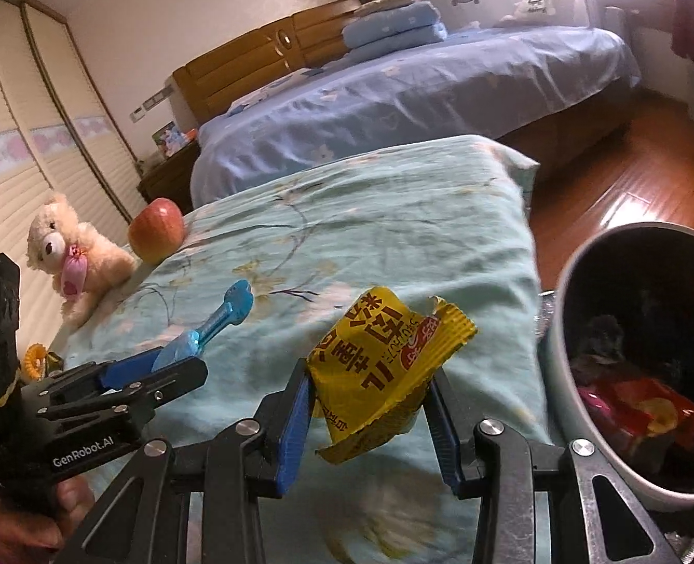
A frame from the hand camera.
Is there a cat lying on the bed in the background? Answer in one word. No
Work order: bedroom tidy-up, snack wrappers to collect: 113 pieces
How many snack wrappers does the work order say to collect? The work order says to collect 113 pieces.
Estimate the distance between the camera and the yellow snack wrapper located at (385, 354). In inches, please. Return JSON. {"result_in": 3.8}
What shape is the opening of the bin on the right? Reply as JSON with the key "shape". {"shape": "round"}
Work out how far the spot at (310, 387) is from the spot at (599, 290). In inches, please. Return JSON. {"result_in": 8.6}
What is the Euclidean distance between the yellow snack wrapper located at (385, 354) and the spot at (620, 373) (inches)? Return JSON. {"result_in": 8.7}
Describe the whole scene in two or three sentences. A gripper holds a crumpled yellow wrapper above a pale green flowered cloth in a bedroom, and a second gripper on the left holds a blue object. A teddy bear and an apple sit at the far left of the cloth, and an open bin with some rubbish in it stands on the right. Behind them is a bed with a wooden headboard and a blue patterned cover.
